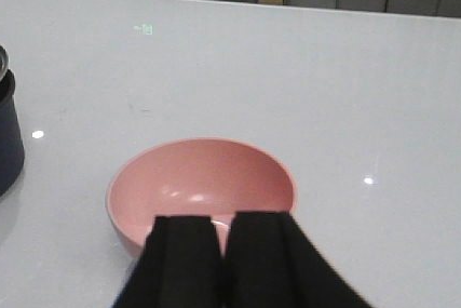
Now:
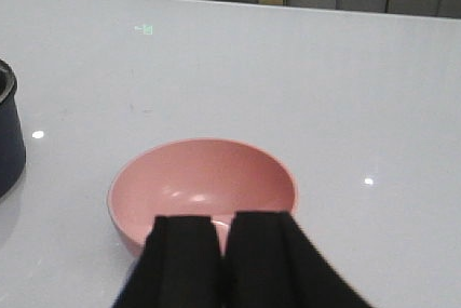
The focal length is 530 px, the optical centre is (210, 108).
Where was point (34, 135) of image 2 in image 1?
[33, 135]
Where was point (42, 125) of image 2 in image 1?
[41, 125]
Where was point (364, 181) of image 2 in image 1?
[363, 180]
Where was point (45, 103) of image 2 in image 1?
[44, 102]
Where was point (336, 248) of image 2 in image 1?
[335, 247]
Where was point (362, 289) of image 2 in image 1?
[361, 289]
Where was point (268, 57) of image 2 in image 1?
[267, 57]
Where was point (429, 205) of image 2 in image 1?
[428, 205]
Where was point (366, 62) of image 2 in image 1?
[366, 61]
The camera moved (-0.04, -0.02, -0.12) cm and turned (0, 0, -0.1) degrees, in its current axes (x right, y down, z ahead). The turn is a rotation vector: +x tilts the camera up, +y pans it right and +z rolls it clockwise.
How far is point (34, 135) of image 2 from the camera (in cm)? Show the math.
Match in image 1: (33, 135)
Lens distortion: small
Corrected for the turn = (33, 135) rotated by (0, 0, 0.1) degrees = (33, 135)
Parallax in x = 33 - 34 = -1 px, too small to triangulate
Depth ~ 55.5 cm
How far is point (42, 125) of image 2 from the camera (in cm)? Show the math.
Match in image 1: (41, 125)
Lens distortion: small
Corrected for the turn = (41, 125) rotated by (0, 0, 0.1) degrees = (41, 125)
Parallax in x = 41 - 42 = -1 px, too small to triangulate
Depth ~ 57.0 cm
